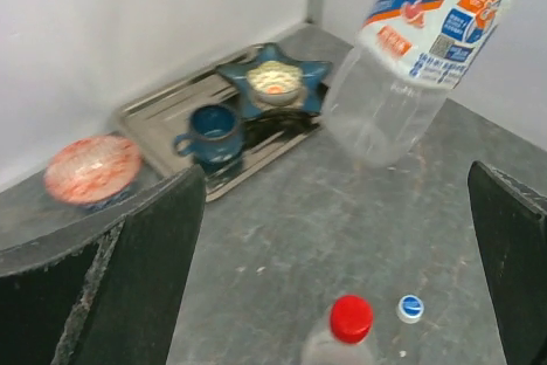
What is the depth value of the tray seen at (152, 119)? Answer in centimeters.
76.7 centimeters
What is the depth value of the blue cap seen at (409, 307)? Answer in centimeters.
57.1 centimeters
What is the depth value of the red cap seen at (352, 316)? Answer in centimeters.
33.3 centimeters
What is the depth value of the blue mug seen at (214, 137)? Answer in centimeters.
73.2 centimeters
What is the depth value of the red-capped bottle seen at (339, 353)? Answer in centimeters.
35.7 centimeters
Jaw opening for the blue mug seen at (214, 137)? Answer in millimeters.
85 millimeters
